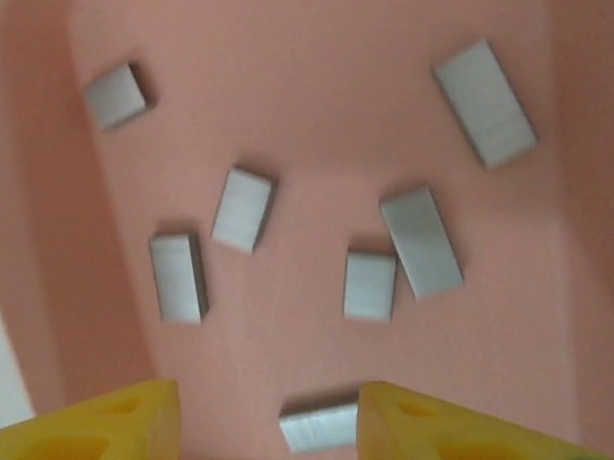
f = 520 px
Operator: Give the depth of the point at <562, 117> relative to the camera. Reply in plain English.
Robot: About 119 mm.
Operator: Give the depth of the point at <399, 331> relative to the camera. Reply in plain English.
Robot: About 140 mm.
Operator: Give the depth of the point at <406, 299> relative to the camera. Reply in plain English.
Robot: About 138 mm.
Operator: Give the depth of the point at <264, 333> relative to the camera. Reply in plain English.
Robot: About 148 mm.
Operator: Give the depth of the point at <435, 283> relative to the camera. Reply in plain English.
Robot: About 129 mm.
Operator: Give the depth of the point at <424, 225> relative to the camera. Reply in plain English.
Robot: About 126 mm.
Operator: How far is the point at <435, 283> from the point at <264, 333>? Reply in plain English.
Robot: It comes to 50 mm.
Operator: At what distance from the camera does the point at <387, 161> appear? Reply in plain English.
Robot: About 128 mm from the camera.
